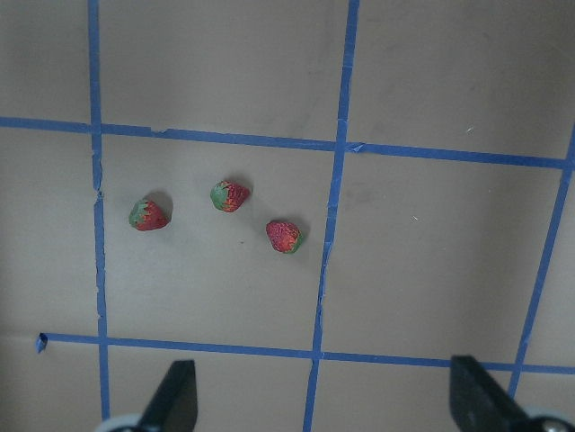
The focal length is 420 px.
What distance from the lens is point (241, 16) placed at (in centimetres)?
38.7

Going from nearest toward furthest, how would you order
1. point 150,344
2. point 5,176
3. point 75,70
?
point 75,70
point 5,176
point 150,344

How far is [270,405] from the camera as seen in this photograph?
1.635 feet

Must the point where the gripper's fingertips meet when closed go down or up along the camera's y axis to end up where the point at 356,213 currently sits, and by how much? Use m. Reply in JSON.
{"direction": "up", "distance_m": 0.062}

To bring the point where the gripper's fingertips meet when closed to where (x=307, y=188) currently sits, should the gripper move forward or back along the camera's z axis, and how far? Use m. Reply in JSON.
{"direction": "forward", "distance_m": 0.270}

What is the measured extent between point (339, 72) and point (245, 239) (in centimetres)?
19.3

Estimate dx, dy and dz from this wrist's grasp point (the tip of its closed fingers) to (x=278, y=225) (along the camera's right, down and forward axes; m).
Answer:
(-0.023, -0.050, 0.262)

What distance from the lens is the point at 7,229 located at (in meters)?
0.438

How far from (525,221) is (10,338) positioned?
0.583 m

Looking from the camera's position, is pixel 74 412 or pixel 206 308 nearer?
pixel 206 308

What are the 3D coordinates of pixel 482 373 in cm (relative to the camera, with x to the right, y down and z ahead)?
(6.0, 4.9, 13.0)

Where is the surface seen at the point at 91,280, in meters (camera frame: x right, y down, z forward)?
(-0.215, 0.068, 0.454)

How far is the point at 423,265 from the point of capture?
452 millimetres

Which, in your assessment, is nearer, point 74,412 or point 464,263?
point 464,263

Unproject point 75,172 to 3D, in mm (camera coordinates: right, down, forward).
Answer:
(-216, -46, 423)

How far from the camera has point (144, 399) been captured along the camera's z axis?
0.495m

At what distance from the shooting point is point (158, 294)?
0.460 meters

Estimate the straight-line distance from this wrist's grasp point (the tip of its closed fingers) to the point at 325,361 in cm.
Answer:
34.2

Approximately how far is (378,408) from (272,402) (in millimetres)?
127

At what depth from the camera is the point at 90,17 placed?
38.6cm

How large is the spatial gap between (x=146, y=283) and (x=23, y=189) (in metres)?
0.157

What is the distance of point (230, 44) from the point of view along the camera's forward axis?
393 mm

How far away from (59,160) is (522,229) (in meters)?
0.485

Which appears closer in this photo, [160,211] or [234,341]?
[160,211]

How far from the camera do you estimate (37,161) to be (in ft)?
1.377

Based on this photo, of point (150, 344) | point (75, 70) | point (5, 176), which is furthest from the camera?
point (150, 344)

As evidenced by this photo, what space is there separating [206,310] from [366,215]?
0.205 m
